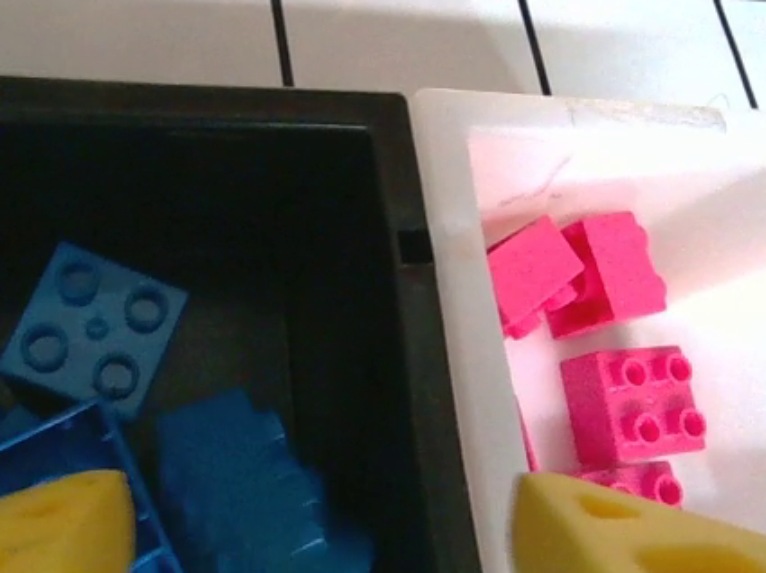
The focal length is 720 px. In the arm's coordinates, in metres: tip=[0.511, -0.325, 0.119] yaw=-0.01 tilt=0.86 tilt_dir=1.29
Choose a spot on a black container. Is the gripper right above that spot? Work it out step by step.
Black container: pixel (96, 101)
Where the gripper would land: (220, 510)
Error right in the picture ≈ -0.035 m
Error up in the picture ≈ 0.071 m
Picture right, in the arm's axes = (cos(yaw), sin(yaw)) = (cos(-0.01), sin(-0.01)) = (1.000, -0.010)
Picture up, in the arm's axes = (-sin(yaw), cos(yaw)) = (0.010, 1.000)
Move = error right × picture right + error up × picture up = -0.035 × (1.000, -0.010) + 0.071 × (0.010, 1.000) = (-0.034, 0.071) m
Goal = tip + move = (0.511, -0.325) + (-0.034, 0.071) = (0.477, -0.254) m
Distance to move = √((-0.034)² + 0.071²) = 0.079 m
Lined up (within 0.02 m)? 0.079 ≥ 0.02, so no
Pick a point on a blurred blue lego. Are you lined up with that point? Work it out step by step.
Blurred blue lego: pixel (247, 516)
Where the gripper would land: (220, 510)
Error right in the picture ≈ 0.006 m
Error up in the picture ≈ -0.002 m
Picture right, in the arm's axes = (cos(yaw), sin(yaw)) = (cos(-0.01), sin(-0.01)) = (1.000, -0.010)
Picture up, in the arm's axes = (-sin(yaw), cos(yaw)) = (0.010, 1.000)
Move = error right × picture right + error up × picture up = 0.006 × (1.000, -0.010) + (-0.002) × (0.010, 1.000) = (0.006, -0.002) m
Goal = tip + move = (0.511, -0.325) + (0.006, -0.002) = (0.517, -0.327) m
Distance to move = √(0.006² + (-0.002)²) = 0.006 m
Lined up (within 0.02 m)? 0.006 < 0.02, so yes
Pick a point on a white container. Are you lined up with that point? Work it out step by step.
White container: pixel (599, 123)
Where the gripper would land: (220, 510)
Error right in the picture ≈ 0.075 m
Error up in the picture ≈ 0.083 m
Picture right, in the arm's axes = (cos(yaw), sin(yaw)) = (cos(-0.01), sin(-0.01)) = (1.000, -0.010)
Picture up, in the arm's axes = (-sin(yaw), cos(yaw)) = (0.010, 1.000)
Move = error right × picture right + error up × picture up = 0.075 × (1.000, -0.010) + 0.083 × (0.010, 1.000) = (0.076, 0.082) m
Goal = tip + move = (0.511, -0.325) + (0.076, 0.082) = (0.587, -0.243) m
Distance to move = √(0.076² + 0.082²) = 0.112 m
Lined up (within 0.02 m)? 0.112 ≥ 0.02, so no
